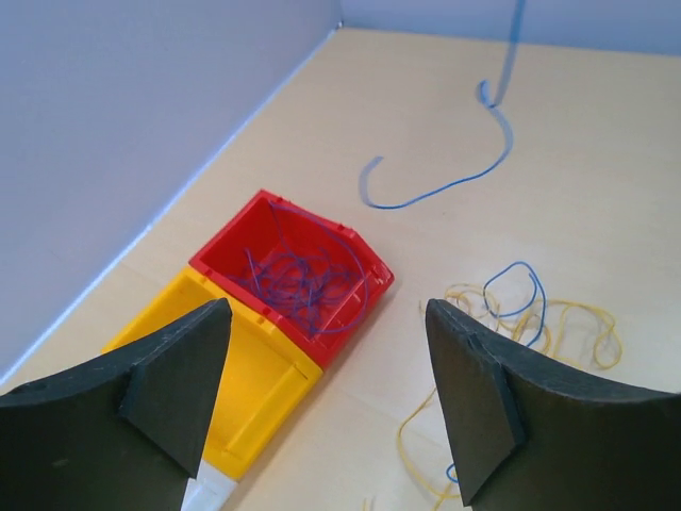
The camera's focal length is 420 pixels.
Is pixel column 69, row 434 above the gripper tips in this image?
no

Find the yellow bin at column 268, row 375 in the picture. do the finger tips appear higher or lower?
higher

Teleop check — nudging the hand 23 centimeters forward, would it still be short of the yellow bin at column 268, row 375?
no

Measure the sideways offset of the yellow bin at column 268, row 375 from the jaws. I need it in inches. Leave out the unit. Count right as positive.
-2.8

